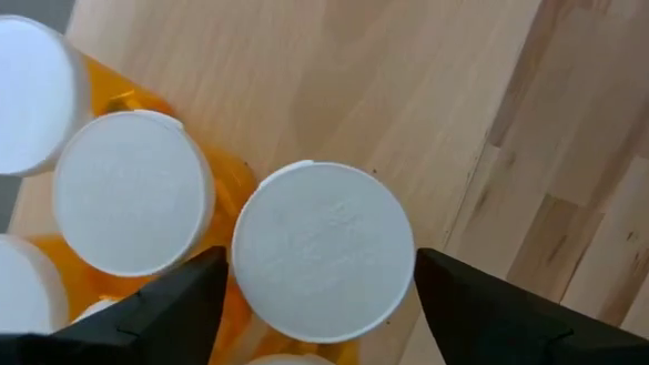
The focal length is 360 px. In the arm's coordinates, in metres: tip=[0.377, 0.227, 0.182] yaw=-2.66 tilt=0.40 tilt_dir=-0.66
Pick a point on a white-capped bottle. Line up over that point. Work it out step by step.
White-capped bottle: at (322, 266)
Where the gripper would land: (329, 265)
Error right in the image ≈ 0.000 m
Error up in the image ≈ 0.004 m
Image right, in the arm's axes = (cos(yaw), sin(yaw)) = (cos(-2.66), sin(-2.66)) = (-0.886, -0.463)
Image up, in the arm's axes = (-sin(yaw), cos(yaw)) = (0.463, -0.886)
Move = error right · image right + error up · image up = 0.000 · (-0.886, -0.463) + 0.004 · (0.463, -0.886) = (0.002, -0.004) m
Goal = tip + move = (0.377, 0.227) + (0.002, -0.004) = (0.379, 0.223) m
Length of the move = √(0.002² + (-0.004)²) = 0.004 m
Already lined up (within 0.02 m)? 0.004 < 0.02, so yes
